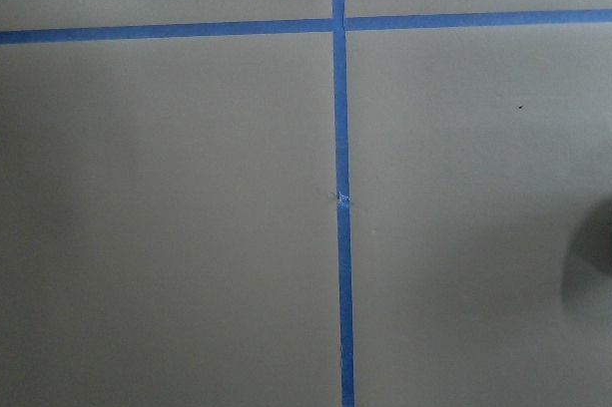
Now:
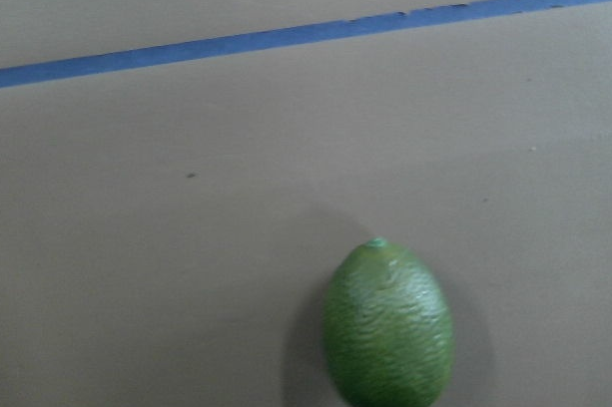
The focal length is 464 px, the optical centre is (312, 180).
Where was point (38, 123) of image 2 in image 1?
[419, 56]
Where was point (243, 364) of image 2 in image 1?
[535, 254]
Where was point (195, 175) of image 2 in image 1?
[523, 107]
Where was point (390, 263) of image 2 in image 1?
out of view
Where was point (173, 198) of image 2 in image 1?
[504, 122]
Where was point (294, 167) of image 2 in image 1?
[596, 111]
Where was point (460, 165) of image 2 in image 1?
out of view
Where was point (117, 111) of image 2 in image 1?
[475, 54]
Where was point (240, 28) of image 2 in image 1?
[572, 5]
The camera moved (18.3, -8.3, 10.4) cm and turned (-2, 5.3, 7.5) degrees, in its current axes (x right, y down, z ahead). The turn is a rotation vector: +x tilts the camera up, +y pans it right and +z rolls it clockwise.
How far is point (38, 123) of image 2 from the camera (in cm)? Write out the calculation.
Match in image 1: (419, 56)
Lens distortion: small
With the camera's turn undone = (419, 56) rotated by (2, -5.3, -7.5) degrees = (358, 30)
Shift in x = 358 − 38 = 320 px
Pixels from centre = 358 − 312 = 46 px
Depth = (focal length × move right − pixels from centre × move ahead) ÷ shift = (464 × 18.3 − 46 × 10.4) ÷ 320 = (8491.2 − 478.4) ÷ 320 = 8012.8 ÷ 320 = 25.0 cm
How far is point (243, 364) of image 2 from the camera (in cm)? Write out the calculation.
Match in image 1: (535, 254)
Lens distortion: small
With the camera's turn undone = (535, 254) rotated by (2, -5.3, -7.5) degrees = (490, 209)
Shift in x = 490 − 243 = 247 px
Pixels from centre = 490 − 312 = 178 px
Depth = (focal length × move right − pixels from centre × move ahead) ÷ shift = (464 × 18.3 − 178 × 10.4) ÷ 247 = (8491.2 − 1851.2) ÷ 247 = 6640 ÷ 247 = 26.9 cm
